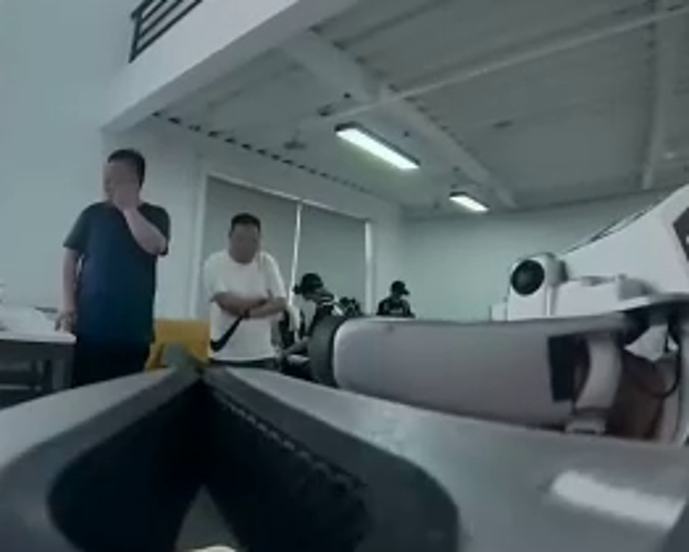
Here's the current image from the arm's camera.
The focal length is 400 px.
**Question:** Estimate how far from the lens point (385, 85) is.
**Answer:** roughly 263 cm

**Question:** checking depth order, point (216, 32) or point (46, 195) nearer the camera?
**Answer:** point (216, 32)

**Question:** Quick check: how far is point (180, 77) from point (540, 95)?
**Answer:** roughly 265 cm

